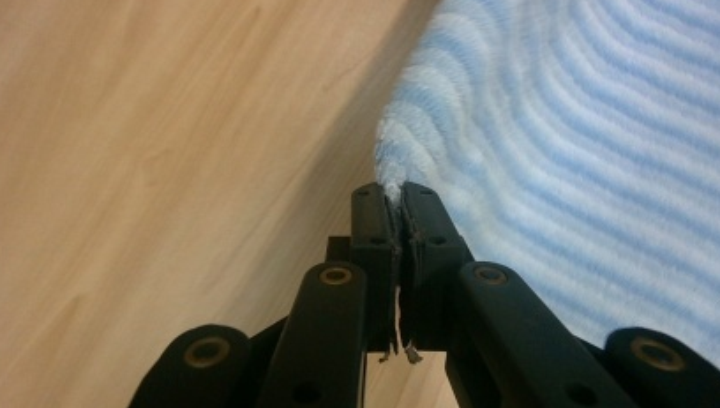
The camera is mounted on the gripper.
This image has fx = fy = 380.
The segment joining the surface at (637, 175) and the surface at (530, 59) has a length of 0.075 meters.
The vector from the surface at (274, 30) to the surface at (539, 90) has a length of 0.142 meters.
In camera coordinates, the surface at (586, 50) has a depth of 0.189 meters.
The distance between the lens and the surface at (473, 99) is 0.170 meters.
